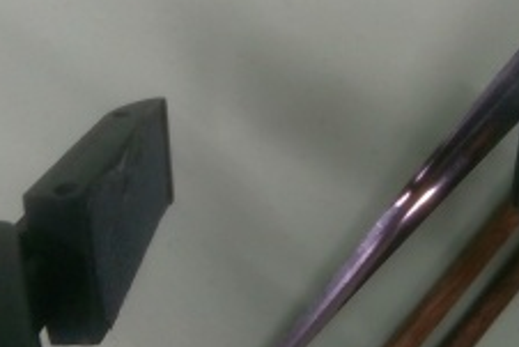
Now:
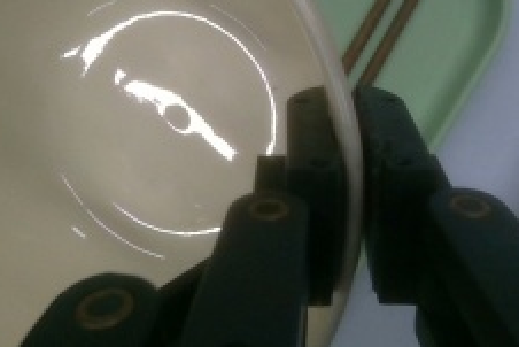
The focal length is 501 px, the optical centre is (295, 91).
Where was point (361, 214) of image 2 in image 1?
on the gripper
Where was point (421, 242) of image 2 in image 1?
on the gripper
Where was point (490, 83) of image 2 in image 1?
out of view
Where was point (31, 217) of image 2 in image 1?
out of view
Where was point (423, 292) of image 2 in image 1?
on the gripper
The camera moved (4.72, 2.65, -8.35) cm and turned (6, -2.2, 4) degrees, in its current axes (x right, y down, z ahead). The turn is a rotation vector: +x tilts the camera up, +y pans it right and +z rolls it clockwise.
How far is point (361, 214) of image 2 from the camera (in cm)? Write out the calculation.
Same point in image 1: it moves with the camera, so can't triangulate
Depth by eye ≈ 8.2 cm
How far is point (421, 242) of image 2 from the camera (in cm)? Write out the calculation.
Same point in image 1: it moves with the camera, so can't triangulate
Depth by eye ≈ 7.1 cm
